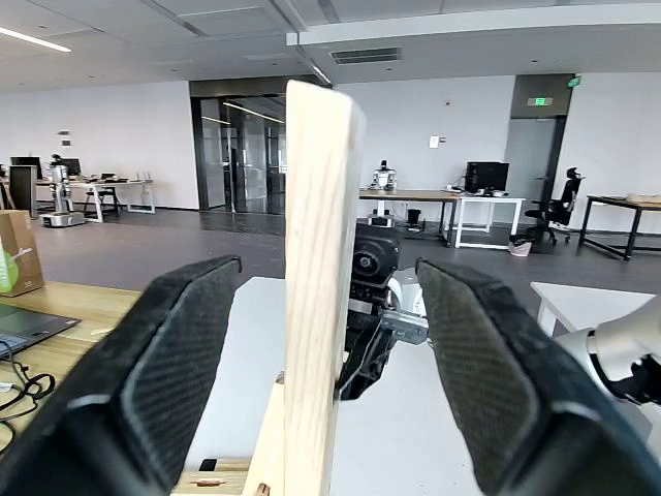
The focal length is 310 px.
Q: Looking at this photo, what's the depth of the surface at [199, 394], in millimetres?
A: Roughly 72mm
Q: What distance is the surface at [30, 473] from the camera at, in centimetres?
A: Roughly 4cm
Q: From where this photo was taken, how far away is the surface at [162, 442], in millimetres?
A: Roughly 58mm
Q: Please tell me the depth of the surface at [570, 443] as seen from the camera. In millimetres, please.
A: Roughly 45mm
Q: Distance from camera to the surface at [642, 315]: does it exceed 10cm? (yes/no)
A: Yes
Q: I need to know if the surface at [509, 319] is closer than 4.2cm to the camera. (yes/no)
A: No
